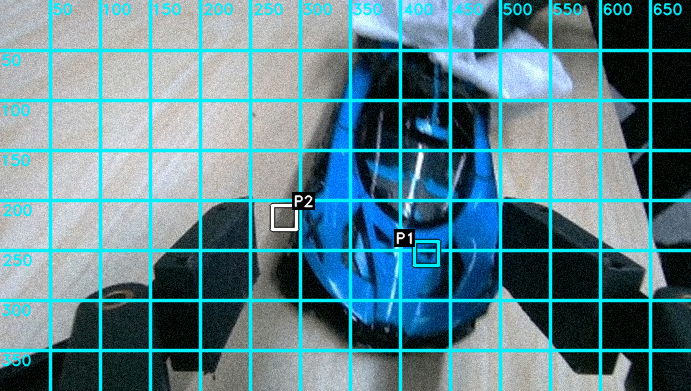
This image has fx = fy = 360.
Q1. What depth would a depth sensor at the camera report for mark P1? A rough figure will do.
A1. 105 millimeters.

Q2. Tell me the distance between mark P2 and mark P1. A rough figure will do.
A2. 51 millimeters.

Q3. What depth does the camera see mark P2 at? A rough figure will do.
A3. 125 millimeters.

